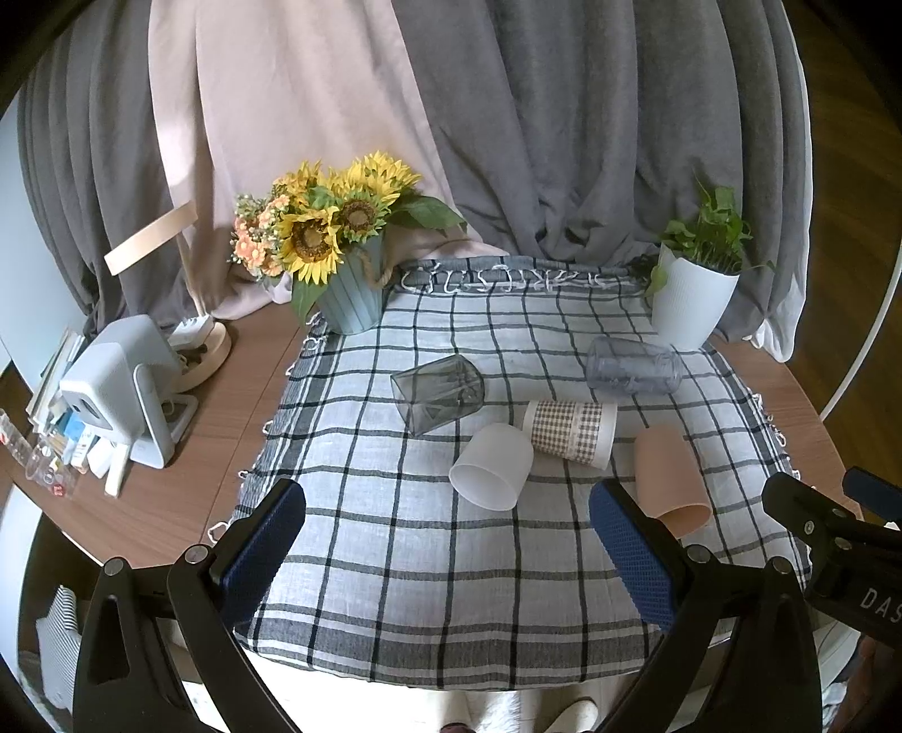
If a torch held at the camera lights two identical objects, which ends up lit more weakly, the frosted white cup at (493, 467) or the pale blue flowerpot?
Answer: The pale blue flowerpot.
Sweeping upward from the bottom border of the picture, would the pale blue flowerpot be reached before the frosted white cup?
Answer: No.
Scrolling through this picture from its lower end, which of the frosted white cup or the white potted plant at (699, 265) do you come across first?
Answer: The frosted white cup.
If a tool sweeps the white potted plant rightward in the camera image, does the white potted plant get closer to the pale blue flowerpot?
Answer: No.
If the picture were rotated 90 degrees clockwise, would the white potted plant appear below or above the frosted white cup?
Answer: Below.
Taking x as the pixel column, increasing rightward, which object would argmax over x return: the pale blue flowerpot or the frosted white cup?
Answer: The frosted white cup.
